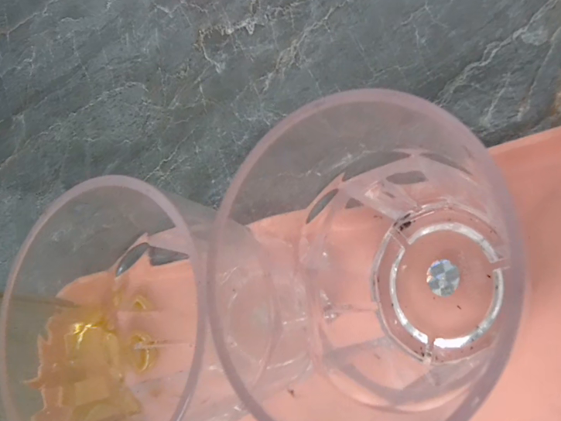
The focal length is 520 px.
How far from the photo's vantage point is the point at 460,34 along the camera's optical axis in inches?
8.39

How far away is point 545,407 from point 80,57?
0.32 m

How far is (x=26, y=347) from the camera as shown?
192mm

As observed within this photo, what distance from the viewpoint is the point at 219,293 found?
5.70 inches

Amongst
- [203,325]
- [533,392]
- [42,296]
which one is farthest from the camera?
[42,296]

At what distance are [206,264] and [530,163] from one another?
12.2cm

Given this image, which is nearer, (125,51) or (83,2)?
(125,51)

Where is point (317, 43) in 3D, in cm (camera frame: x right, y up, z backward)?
(2.0, 7.6, -25.4)

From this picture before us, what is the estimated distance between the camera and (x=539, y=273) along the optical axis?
17.7 cm

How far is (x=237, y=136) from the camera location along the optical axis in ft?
0.90

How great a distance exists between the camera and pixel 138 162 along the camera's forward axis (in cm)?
30.8

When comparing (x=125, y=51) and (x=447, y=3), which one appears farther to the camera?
(x=125, y=51)

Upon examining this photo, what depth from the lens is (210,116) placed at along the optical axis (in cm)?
28.5

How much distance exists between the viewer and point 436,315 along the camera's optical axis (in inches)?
7.74

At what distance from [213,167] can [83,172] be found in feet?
0.31

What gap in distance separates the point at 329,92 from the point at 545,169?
10.7 cm

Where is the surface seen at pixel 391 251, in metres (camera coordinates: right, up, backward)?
(0.046, -0.016, -0.207)

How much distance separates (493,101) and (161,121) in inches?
7.11

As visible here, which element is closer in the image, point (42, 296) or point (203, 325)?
point (203, 325)

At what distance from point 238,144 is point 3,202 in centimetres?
17.7

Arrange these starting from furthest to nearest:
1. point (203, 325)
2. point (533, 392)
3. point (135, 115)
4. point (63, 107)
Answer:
point (63, 107)
point (135, 115)
point (533, 392)
point (203, 325)

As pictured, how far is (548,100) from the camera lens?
0.19 meters

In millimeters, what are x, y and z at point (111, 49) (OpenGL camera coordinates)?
(-95, 89, -335)
